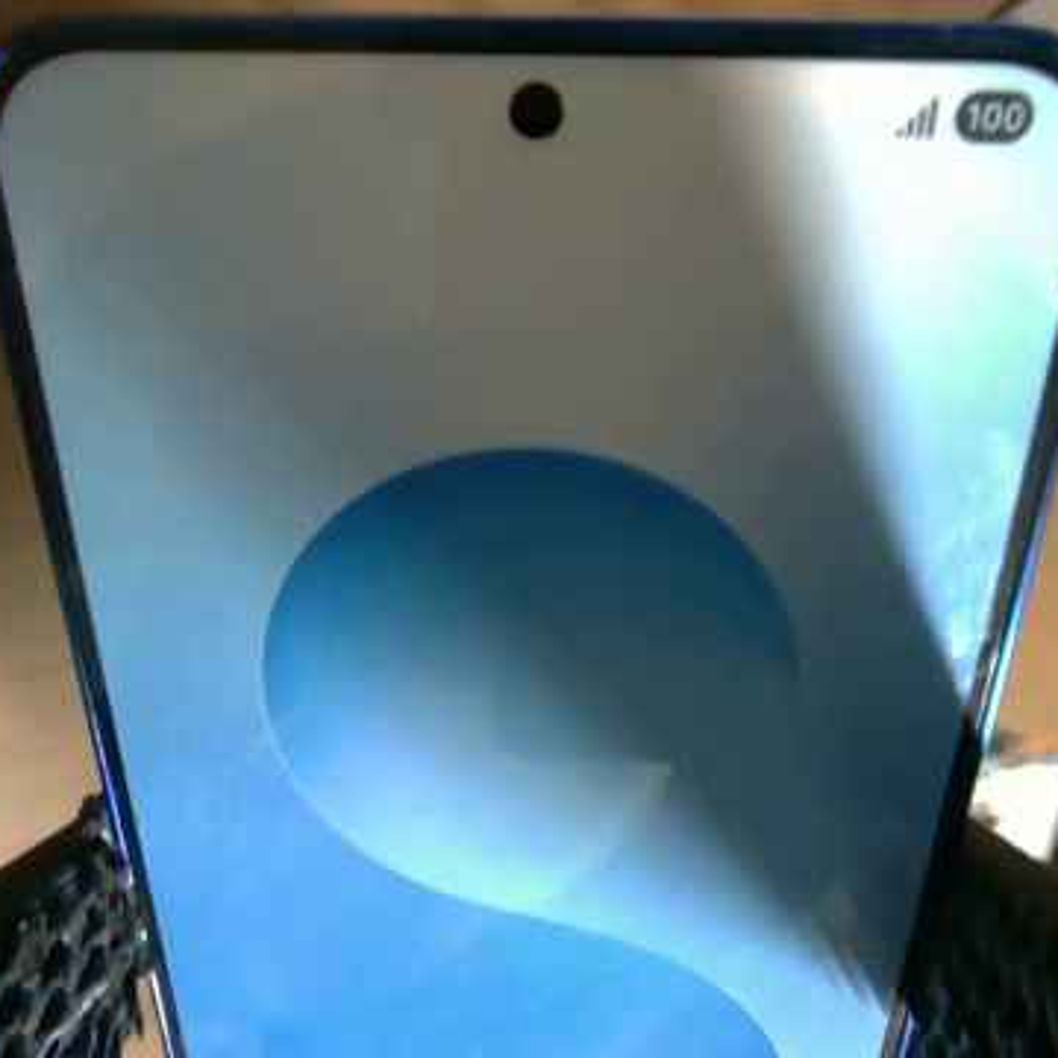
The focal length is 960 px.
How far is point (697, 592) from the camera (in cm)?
7.6
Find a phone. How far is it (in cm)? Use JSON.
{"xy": [545, 324], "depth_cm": 6.7}
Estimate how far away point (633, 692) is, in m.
0.08
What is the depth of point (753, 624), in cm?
7.7
